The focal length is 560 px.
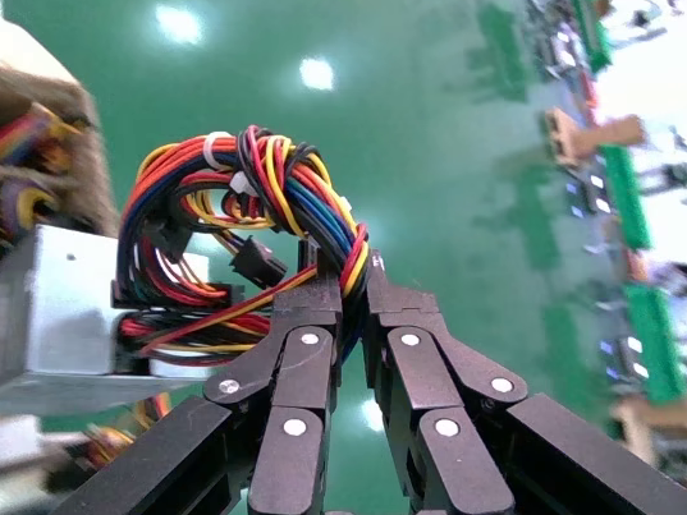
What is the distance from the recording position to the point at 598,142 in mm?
3779

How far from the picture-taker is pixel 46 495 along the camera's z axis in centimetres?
45.8

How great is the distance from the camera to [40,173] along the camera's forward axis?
0.460 m

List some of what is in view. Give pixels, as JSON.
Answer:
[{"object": "box", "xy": [56, 322]}]

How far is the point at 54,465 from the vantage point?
470 mm

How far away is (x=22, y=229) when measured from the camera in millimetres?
416

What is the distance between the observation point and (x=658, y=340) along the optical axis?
3.478m

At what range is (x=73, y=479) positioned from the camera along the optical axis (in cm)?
46.6

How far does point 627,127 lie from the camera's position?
367.9cm
